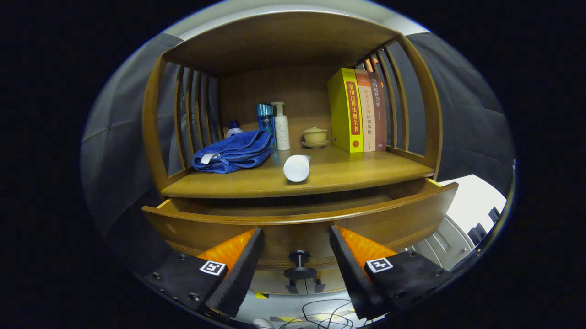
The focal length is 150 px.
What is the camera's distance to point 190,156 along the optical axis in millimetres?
351

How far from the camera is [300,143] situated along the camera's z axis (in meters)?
0.579

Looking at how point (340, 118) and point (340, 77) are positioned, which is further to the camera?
point (340, 118)

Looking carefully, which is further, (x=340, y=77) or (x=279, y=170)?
(x=340, y=77)

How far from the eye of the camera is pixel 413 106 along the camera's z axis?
28.11 inches

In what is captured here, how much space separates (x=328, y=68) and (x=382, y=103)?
312mm

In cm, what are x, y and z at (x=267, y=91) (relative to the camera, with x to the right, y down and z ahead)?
(-11.6, -36.1, 50.7)

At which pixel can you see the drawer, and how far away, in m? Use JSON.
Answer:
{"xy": [402, 220], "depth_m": 0.155}

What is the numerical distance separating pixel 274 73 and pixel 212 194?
565 millimetres

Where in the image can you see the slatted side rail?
(397, 98)

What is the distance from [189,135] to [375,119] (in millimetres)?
549

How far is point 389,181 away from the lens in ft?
0.715

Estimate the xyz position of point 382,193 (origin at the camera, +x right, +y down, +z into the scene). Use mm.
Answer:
(251, 79, 384)

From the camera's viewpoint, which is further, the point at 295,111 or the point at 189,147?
the point at 295,111

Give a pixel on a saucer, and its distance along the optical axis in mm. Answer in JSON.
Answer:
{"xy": [315, 145], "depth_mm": 498}

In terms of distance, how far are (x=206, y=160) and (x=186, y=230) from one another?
200 millimetres

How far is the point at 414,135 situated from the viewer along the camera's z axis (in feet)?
2.622

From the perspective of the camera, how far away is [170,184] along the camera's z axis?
26.2 cm

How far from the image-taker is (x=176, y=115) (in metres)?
0.276

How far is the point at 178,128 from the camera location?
0.289 meters

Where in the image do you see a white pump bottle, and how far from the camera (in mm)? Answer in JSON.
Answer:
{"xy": [281, 126], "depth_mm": 508}
